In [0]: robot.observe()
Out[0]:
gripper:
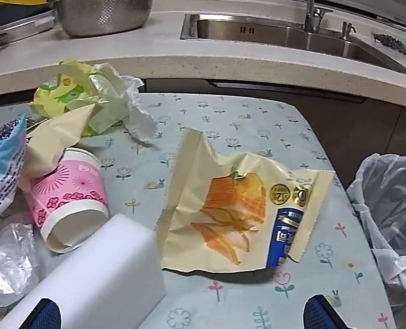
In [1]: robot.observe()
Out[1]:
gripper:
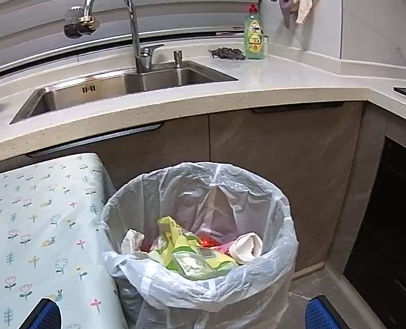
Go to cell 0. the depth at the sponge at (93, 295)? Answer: ~131 mm
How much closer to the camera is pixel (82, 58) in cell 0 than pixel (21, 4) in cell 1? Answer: 396 mm
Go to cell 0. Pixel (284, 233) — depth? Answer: ~202 mm
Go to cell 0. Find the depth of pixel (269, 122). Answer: ~425 mm
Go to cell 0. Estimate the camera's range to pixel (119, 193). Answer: ~290 mm
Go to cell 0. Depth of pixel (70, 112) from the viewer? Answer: ~299 mm
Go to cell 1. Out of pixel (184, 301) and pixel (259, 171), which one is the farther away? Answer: Pixel (259, 171)
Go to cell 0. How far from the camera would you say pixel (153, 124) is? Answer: ~331 mm
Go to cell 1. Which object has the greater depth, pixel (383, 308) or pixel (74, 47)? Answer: Pixel (74, 47)
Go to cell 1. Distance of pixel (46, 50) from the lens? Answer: ~988 mm
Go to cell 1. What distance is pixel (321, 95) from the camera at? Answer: ~737 mm
